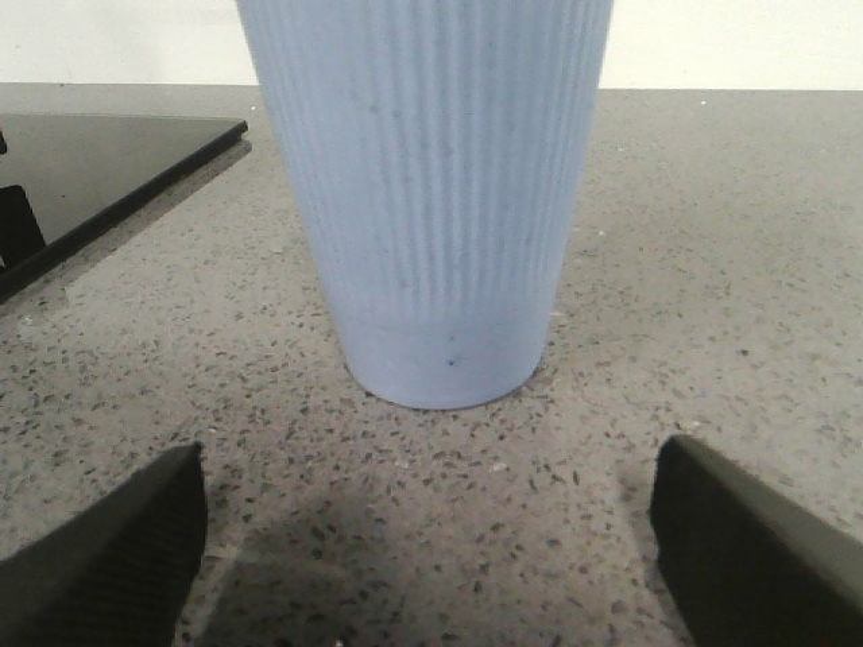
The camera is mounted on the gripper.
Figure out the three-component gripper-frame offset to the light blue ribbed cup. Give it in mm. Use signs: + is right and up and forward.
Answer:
[-1, +62, +19]
